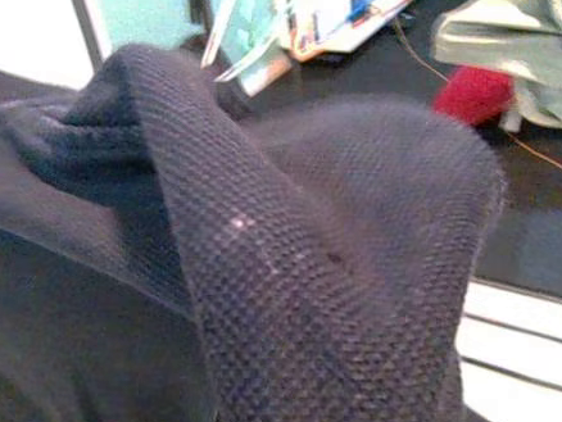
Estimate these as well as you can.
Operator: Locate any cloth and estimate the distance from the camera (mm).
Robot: [313, 312], 60 millimetres
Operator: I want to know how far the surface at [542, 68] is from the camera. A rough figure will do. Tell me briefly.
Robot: 550 millimetres.
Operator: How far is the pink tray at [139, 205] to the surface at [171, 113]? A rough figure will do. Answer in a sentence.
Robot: There isn't a pink tray in this view.
